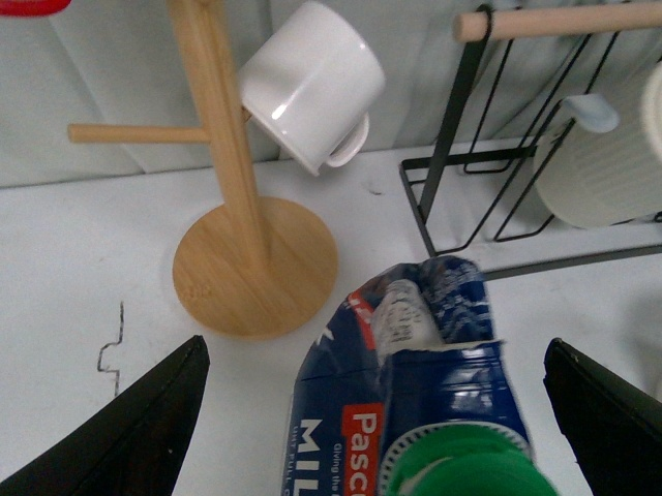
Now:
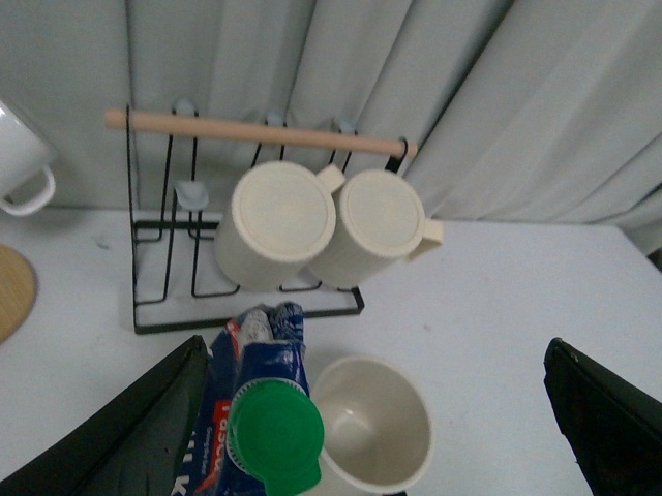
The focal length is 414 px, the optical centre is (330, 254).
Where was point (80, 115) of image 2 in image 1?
[379, 40]
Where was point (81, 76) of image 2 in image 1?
out of view
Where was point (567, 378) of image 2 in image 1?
on the gripper
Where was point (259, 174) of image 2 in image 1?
out of view
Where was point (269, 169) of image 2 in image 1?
out of view
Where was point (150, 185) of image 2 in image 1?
[421, 117]
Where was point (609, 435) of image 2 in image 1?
on the gripper
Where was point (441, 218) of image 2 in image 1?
out of view
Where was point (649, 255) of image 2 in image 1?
out of view
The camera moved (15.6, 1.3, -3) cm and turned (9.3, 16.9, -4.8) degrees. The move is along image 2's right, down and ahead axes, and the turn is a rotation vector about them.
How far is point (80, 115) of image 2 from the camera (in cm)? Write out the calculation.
Same point in image 1: (379, 40)
Lens distortion: small
With the camera's turn undone = (379, 40) rotated by (-9.3, -16.9, 4.8) degrees = (271, 118)
Parallax in x = 271 - 80 = 191 px
Pixels from centre = 271 - 330 = -59 px
Depth = (focal length * move right - pixels from centre * move ahead) / parallax = (414 * 15.6 - (-59) * (-3)) / 191 = (6458.4 - 177) / 191 = 6281.4 / 191 = 32.9 cm
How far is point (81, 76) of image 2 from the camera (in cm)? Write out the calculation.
Same point in image 1: out of view, so can't triangulate
Depth by eye ~ 29.7 cm
